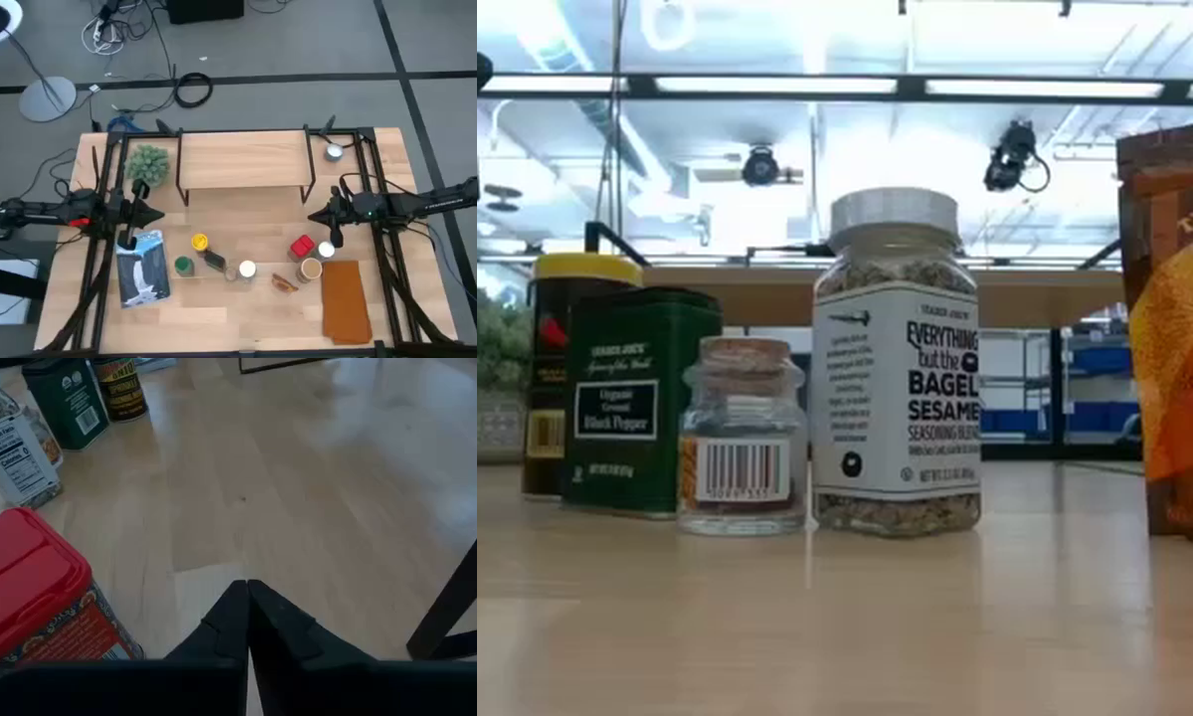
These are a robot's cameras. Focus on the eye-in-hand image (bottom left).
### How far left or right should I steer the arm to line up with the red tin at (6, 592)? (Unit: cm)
It's 8.3 centimetres to the left.

